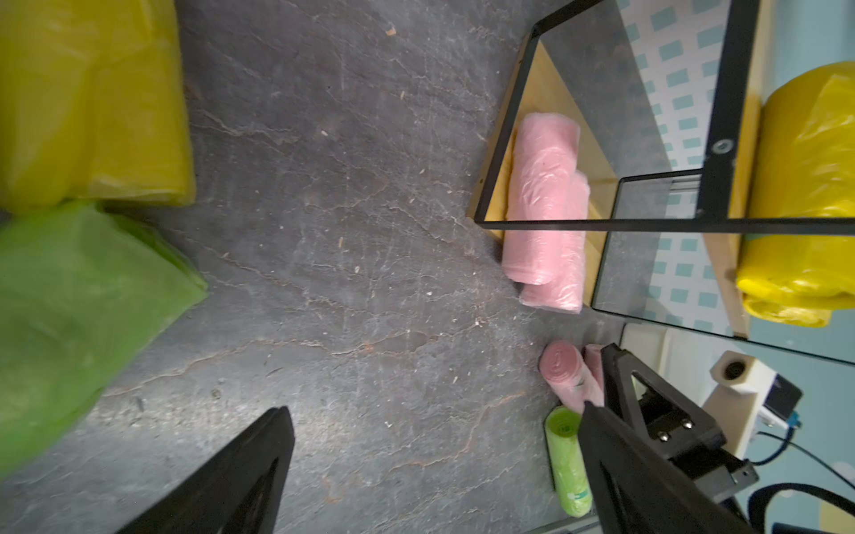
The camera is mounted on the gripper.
Question: If a laser pointer held at the pink roll near (565, 371) put its dot on the glossy yellow roll near (93, 112), in which direction across the image was it shining, left or right?
(1) right (2) left
Answer: (2)

Question: Compared with the spot now at the image centre, does the glossy yellow roll near (93, 112) slip out of the picture earlier or later when the camera turns left?
(1) later (2) earlier
Answer: (1)

Question: Which side should I shove the pink roll near (565, 371) from, right or left, so it slides out of the frame across the closer side edge?
(1) left (2) right
Answer: (1)

Question: A scan reads the image's pixels row by row starting from the top. Which does it reach first, the glossy yellow roll near (93, 112) or the green roll near (562, 421)?
(1) the glossy yellow roll (2) the green roll
Answer: (1)

Question: Assuming x increases rightward, does the green roll near (562, 421) have a larger x-coordinate than the image's centre pixel?
(1) yes (2) no
Answer: (1)

Question: If a level laser beam moves downward across the image from its top, which of the glossy yellow roll near (93, 112) or the green roll near (562, 421) does it cross first?
(1) the green roll (2) the glossy yellow roll
Answer: (2)

